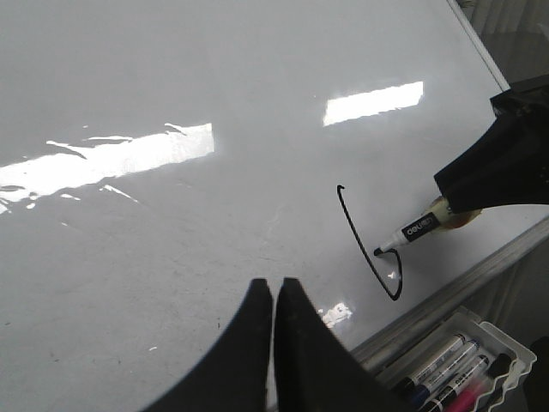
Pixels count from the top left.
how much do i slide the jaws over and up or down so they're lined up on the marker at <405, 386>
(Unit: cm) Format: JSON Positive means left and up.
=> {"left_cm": -14.6, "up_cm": -29.3}
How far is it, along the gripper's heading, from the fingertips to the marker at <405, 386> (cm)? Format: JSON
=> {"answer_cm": 26.1}
